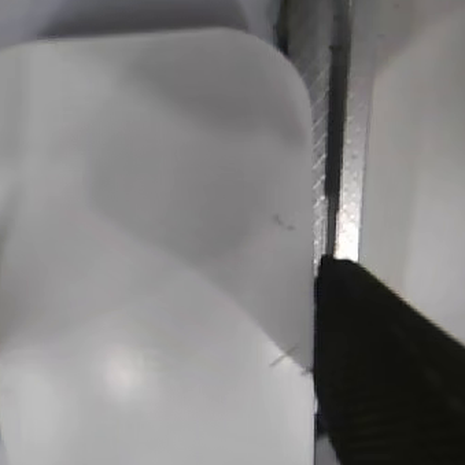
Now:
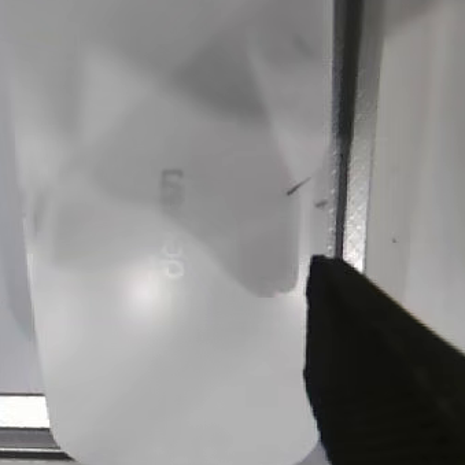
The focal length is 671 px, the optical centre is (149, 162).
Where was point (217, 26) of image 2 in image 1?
[189, 191]
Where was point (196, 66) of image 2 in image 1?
[169, 229]
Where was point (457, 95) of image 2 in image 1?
[441, 201]
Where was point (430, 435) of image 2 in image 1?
on the gripper
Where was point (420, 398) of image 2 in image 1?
on the gripper
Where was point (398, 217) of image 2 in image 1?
hidden
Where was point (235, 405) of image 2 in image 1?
out of view
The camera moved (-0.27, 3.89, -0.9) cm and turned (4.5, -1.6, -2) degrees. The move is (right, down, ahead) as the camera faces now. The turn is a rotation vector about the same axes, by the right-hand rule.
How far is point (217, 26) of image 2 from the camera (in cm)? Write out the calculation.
Match in image 1: (189, 191)
Lens distortion: small
With the camera's turn undone = (189, 191) rotated by (-4.5, 1.6, 2) degrees = (206, 246)
Shift in y = 246 - 26 = 220 px
Pixels from centre = 246 - 162 = 84 px
Depth = (focal length × move down - pixels from centre × move ahead) / shift = (671 × 3.89 - 84 × (-0.9)) / 220 = (2610.19 - (-75.6)) / 220 = 2685.79 / 220 = 12.2 cm
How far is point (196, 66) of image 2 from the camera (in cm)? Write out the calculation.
Match in image 1: (169, 229)
Lens distortion: small
With the camera's turn undone = (169, 229) rotated by (-4.5, 1.6, 2) degrees = (185, 284)
Shift in y = 284 - 66 = 218 px
Pixels from centre = 284 - 162 = 122 px
Depth = (focal length × move down - pixels from centre × move ahead) / shift = (671 × 3.89 - 122 × (-0.9)) / 218 = (2610.19 - (-109.8)) / 218 = 2719.99 / 218 = 12.5 cm
